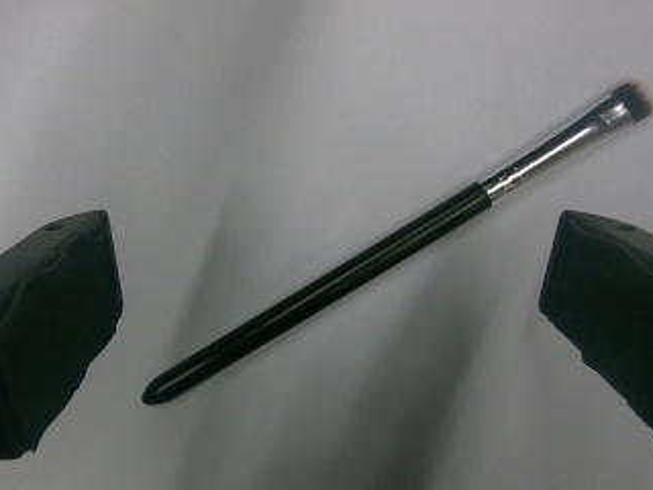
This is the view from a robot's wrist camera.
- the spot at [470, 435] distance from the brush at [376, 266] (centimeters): 5
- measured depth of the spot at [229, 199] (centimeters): 12
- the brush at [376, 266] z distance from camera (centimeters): 12
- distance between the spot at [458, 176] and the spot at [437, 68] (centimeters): 3
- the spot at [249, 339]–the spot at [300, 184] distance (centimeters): 4
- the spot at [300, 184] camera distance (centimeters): 12
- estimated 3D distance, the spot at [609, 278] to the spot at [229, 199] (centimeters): 9
